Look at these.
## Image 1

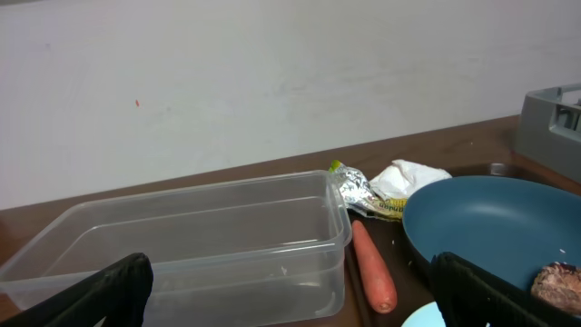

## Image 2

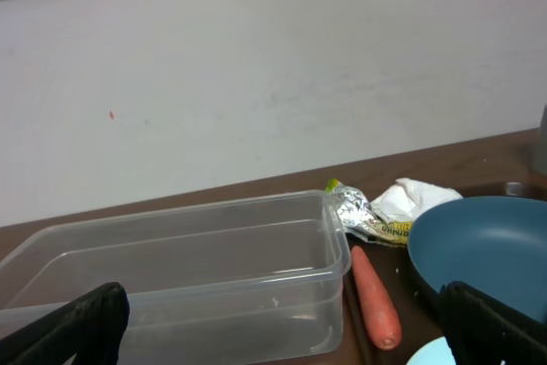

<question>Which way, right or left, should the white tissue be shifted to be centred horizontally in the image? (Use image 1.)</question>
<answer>left</answer>
